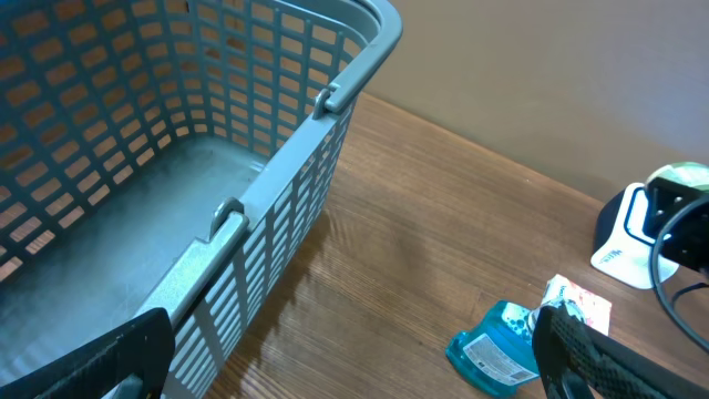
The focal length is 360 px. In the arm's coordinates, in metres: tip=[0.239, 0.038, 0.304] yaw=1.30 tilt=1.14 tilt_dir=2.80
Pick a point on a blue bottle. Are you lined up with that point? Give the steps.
Blue bottle: pixel (491, 354)
Going straight down, the gripper lands: below the image
Gap right in the image ≈ 0.171 m
Gap up in the image ≈ 0.067 m
Image right, in the arm's axes = (cos(yaw), sin(yaw)) = (cos(1.30), sin(1.30)) = (0.267, 0.964)
Image up, in the arm's axes = (-sin(yaw), cos(yaw)) = (-0.964, 0.267)
Move = gap right · image right + gap up · image up = 0.171 · (0.267, 0.964) + 0.067 · (-0.964, 0.267) = (-0.019, 0.183) m
New position = tip + move = (0.239, 0.038) + (-0.019, 0.183) = (0.220, 0.221) m
Length of the move = √((-0.019)² + 0.183²) = 0.184 m
Lined up (within 0.02 m)? 0.184 ≥ 0.02, so no
